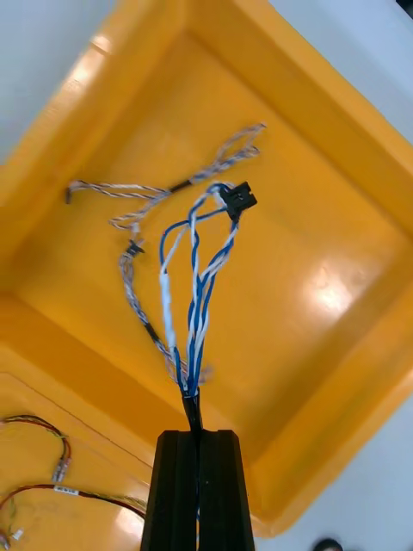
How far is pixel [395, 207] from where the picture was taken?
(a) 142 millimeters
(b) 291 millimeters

b

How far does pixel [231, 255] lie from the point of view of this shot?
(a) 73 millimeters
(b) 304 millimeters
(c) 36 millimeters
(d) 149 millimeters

b

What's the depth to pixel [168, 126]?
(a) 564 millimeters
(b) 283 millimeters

b

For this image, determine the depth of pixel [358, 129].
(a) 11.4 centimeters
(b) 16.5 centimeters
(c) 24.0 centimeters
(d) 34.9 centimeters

c

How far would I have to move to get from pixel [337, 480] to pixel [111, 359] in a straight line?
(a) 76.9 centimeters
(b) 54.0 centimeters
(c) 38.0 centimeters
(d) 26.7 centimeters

d

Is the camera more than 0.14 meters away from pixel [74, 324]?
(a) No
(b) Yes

b

